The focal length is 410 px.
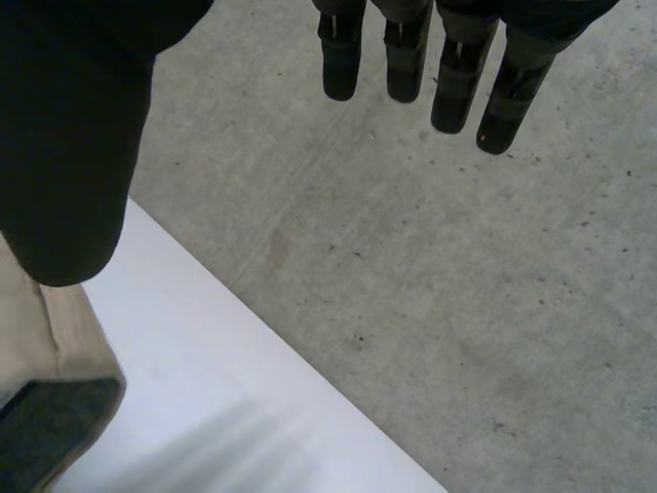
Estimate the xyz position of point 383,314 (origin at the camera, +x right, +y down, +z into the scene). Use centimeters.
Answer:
(8.0, 9.8, 55.7)

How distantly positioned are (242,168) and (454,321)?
390 mm

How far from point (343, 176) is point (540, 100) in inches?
10.79

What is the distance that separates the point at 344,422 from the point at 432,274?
0.219m

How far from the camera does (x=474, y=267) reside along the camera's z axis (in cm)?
52.3

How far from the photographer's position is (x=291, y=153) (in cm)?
61.9

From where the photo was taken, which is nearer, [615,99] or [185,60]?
[615,99]

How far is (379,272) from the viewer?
0.562m

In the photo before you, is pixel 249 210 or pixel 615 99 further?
pixel 249 210

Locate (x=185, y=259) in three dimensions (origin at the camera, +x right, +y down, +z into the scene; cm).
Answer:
(-21.5, 2.5, 62.3)

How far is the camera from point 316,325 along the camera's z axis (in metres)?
0.586

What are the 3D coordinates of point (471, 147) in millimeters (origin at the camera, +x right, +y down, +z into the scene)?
(195, -127, 536)

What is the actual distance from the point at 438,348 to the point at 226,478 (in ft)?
1.062

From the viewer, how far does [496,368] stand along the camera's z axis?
0.507m

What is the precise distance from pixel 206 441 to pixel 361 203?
366 mm

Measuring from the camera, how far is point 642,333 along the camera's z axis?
1.512 ft

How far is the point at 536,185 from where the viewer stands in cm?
50.7

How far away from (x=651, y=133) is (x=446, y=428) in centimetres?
43.7

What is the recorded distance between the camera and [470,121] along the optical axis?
21.14 inches

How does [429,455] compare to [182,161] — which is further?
[182,161]

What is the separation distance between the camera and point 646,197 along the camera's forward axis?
1.539 ft
